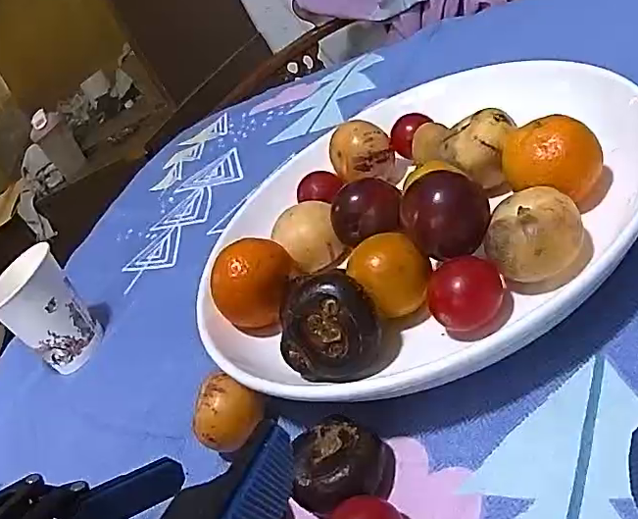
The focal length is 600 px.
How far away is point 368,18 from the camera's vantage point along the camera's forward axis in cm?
113.2

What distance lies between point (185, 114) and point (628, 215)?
1.168 metres

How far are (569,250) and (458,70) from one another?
29.0cm

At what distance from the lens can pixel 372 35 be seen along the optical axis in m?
1.428

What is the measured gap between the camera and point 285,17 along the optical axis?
4.933 feet

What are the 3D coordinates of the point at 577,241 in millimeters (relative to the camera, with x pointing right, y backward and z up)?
(101, -223, 7)

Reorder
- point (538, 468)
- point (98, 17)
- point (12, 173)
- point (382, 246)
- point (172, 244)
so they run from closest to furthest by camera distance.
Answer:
point (538, 468) → point (382, 246) → point (172, 244) → point (98, 17) → point (12, 173)

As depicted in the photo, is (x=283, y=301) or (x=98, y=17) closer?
(x=283, y=301)

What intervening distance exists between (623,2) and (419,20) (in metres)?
0.680

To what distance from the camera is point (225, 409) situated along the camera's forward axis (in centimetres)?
26.0

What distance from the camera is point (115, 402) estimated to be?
377mm

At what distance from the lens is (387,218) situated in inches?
11.81

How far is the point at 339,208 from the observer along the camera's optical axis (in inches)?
12.21

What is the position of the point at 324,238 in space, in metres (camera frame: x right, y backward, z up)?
(0.003, -0.325, 0.011)

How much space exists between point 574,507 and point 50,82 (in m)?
1.853

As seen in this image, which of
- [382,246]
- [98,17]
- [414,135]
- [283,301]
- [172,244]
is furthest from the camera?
[98,17]

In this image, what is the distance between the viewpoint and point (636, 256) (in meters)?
0.233

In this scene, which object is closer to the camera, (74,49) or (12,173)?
(74,49)

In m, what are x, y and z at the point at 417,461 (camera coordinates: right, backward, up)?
(0.035, -0.220, -0.077)

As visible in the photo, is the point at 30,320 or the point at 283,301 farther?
the point at 30,320

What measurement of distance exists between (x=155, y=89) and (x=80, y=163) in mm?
284

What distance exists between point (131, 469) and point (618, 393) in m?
0.256

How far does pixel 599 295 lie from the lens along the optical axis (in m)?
0.230
